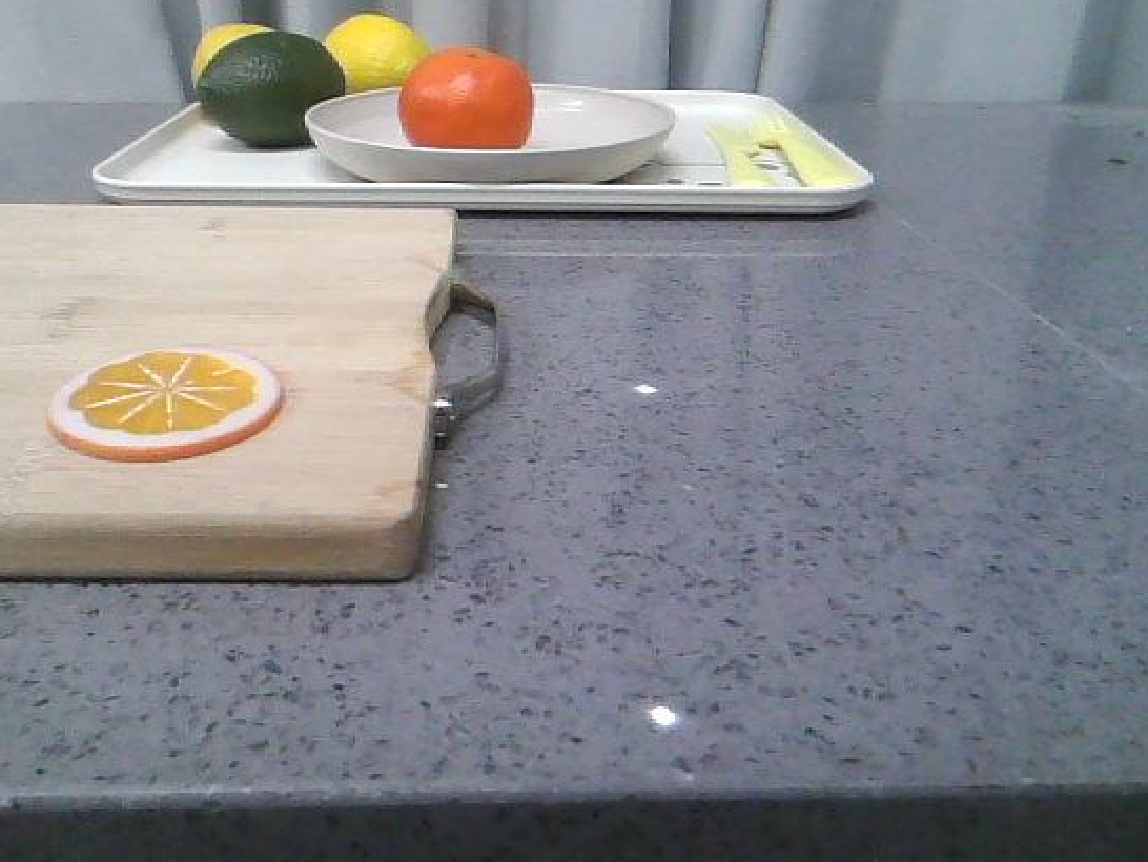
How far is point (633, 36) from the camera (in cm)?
73.9
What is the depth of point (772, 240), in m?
0.476
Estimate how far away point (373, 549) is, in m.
0.222
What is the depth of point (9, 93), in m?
0.765
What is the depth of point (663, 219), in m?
0.479
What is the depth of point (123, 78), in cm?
74.8
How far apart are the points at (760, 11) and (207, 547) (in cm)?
64.9
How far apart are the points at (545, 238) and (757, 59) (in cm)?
35.9
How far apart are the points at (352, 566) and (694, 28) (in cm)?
64.9
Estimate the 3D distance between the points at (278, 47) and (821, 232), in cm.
31.0
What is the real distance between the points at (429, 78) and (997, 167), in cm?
50.5
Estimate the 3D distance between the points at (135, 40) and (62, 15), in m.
0.052
